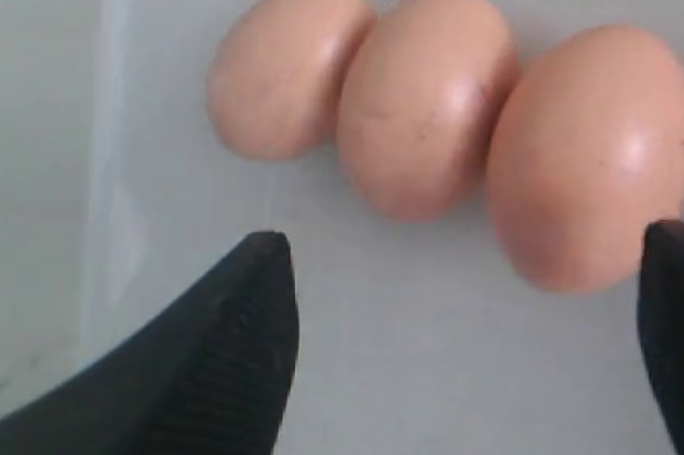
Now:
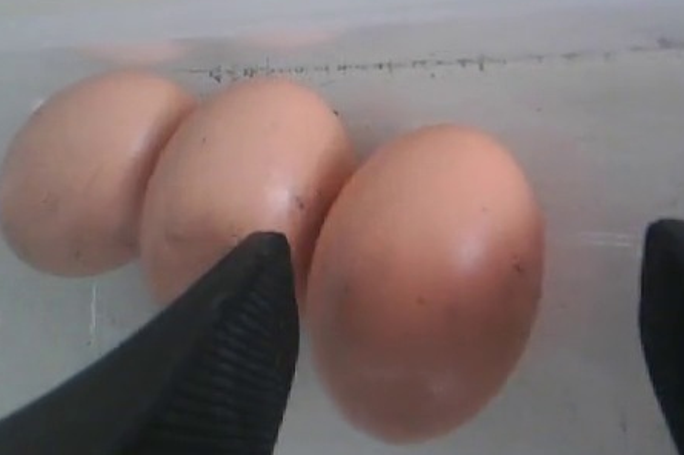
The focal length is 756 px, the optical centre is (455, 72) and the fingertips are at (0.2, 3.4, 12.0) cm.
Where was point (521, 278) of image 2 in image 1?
out of view
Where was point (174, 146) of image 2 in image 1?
[373, 43]
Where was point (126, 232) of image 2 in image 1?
[321, 123]
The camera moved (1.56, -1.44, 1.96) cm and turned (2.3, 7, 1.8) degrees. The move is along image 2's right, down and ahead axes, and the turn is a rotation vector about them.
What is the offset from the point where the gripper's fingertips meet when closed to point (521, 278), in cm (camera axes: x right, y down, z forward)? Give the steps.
Same point in image 1: out of view, so can't triangulate
Depth by eye ≈ 12.4 cm
Right of the camera = (x - centre x) * depth / focal length = (521 - 455) * 12.4 / 756 = 1.1 cm
Down from the camera = (y - centre y) * depth / focal length = (278 - 72) * 12.4 / 756 = 3.4 cm
From the fingertips = (right, down, depth) - fingertips = (1.1, 3.4, 12.4) - (0.2, 3.4, 12.0) = (0.9, 0.0, 0.4) cm
If I closed now, would that point be between the fingertips? yes
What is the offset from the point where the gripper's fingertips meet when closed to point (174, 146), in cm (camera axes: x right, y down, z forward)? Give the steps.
Same point in image 1: (373, 43)
Lens distortion: small
Without the rotation = (373, 43) rotated by (-2.3, -7, -1.8) degrees = (277, 77)
Shift in x = 277 - 174 = 103 px
Pixels from centre = 277 - 455 = -178 px
Depth = (focal length * move right - pixels from centre * move ahead) / shift = (756 * 1.56 - (-178) * 1.96) / 103 = (1179.36 - (-348.88)) / 103 = 1528.24 / 103 = 14.8 cm
Right of the camera = (x - centre x) * depth / focal length = (174 - 455) * 14.8 / 756 = -5.5 cm
Down from the camera = (y - centre y) * depth / focal length = (146 - 72) * 14.8 / 756 = 1.4 cm
From the fingertips = (right, down, depth) - fingertips = (-5.5, 1.4, 14.8) - (0.2, 3.4, 12.0) = (-5.7, -2.0, 2.8) cm
If I closed now, would that point be between the fingertips? no
